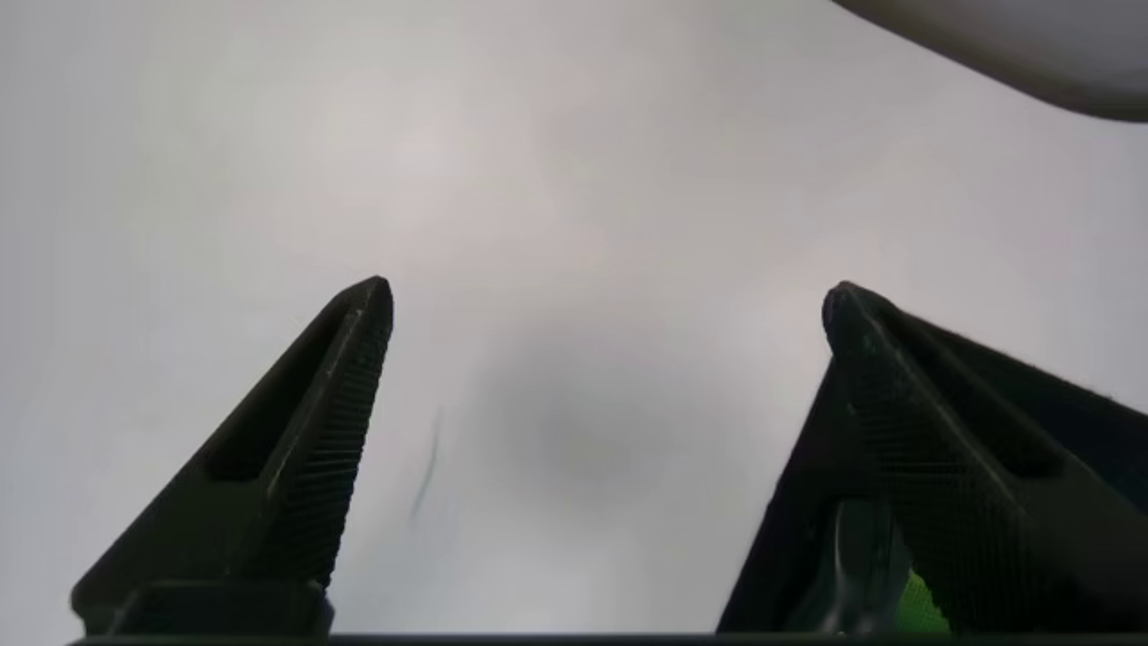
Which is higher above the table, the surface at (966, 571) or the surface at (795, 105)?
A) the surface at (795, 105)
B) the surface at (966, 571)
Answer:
B
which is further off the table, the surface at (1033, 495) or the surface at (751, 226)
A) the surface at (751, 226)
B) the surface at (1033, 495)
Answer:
B
